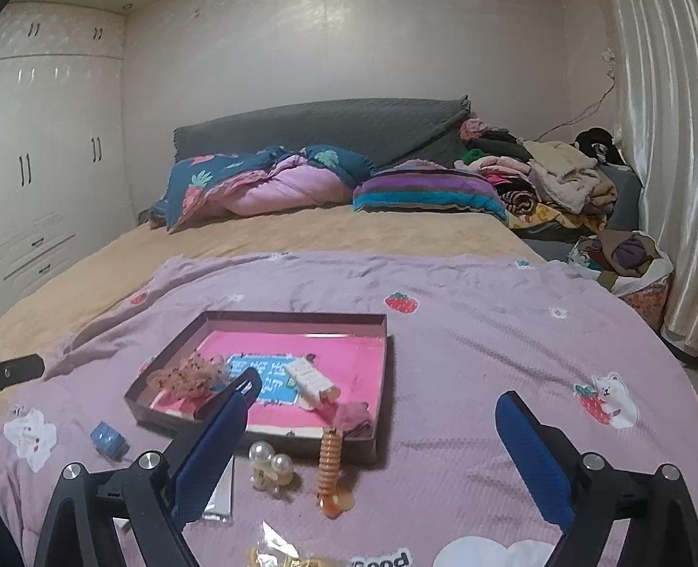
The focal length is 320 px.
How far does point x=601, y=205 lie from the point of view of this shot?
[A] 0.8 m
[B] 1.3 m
[B]
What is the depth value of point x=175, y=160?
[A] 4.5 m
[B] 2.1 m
[B]
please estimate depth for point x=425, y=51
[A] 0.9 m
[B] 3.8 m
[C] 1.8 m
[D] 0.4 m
[C]
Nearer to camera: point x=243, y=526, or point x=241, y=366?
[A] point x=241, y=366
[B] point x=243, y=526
[B]
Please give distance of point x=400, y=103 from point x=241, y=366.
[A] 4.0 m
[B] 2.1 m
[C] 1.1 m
[B]
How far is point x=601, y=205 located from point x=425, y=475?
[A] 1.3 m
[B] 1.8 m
[B]
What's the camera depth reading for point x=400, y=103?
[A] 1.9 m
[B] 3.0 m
[A]
